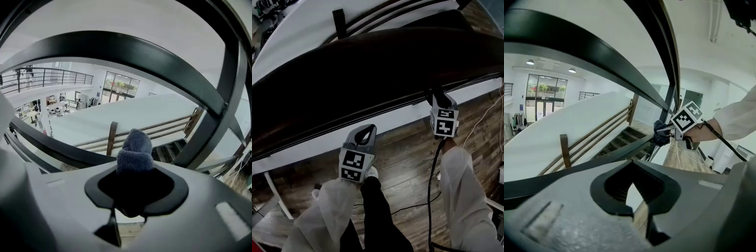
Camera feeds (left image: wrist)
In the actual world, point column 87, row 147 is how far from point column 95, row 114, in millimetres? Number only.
1129
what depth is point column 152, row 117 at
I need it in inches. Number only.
63.2
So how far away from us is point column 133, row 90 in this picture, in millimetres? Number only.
7112
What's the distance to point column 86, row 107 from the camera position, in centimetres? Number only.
793.3
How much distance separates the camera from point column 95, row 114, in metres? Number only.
1.703
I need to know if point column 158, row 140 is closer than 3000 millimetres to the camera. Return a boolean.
true
